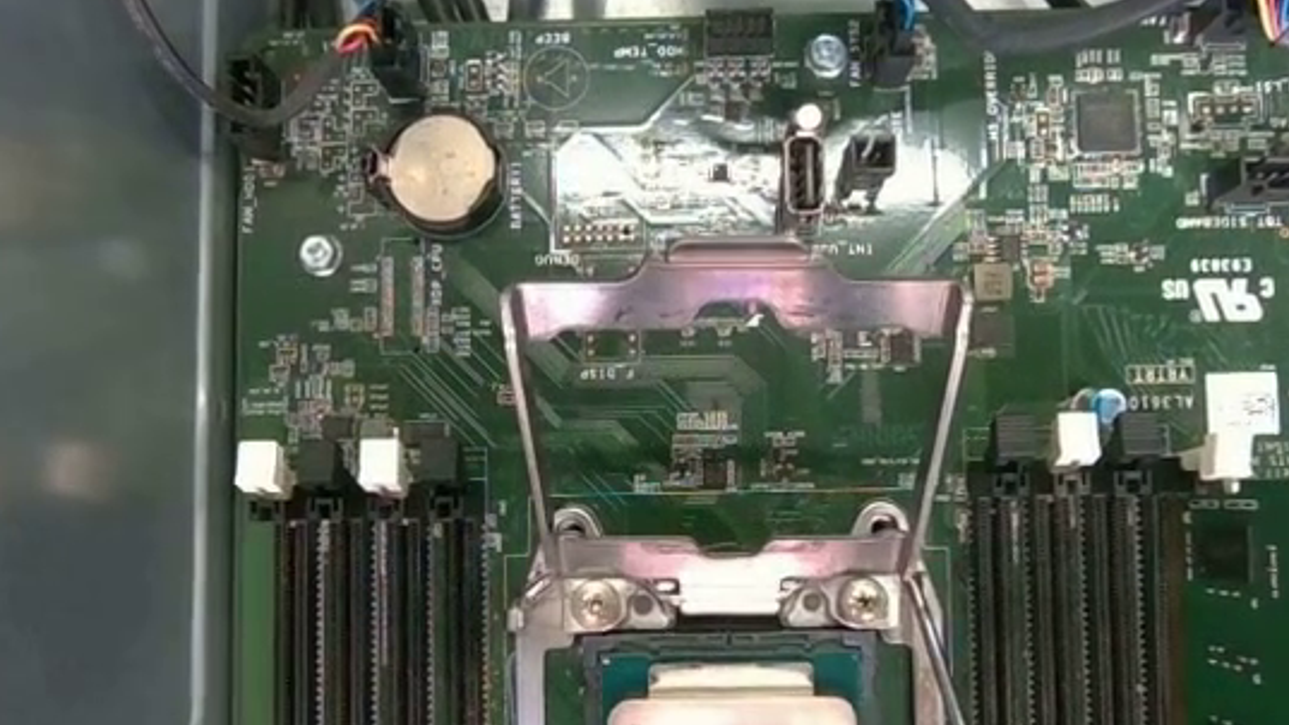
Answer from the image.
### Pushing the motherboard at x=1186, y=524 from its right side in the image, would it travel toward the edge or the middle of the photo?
the middle

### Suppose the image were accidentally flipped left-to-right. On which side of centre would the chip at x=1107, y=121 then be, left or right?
left

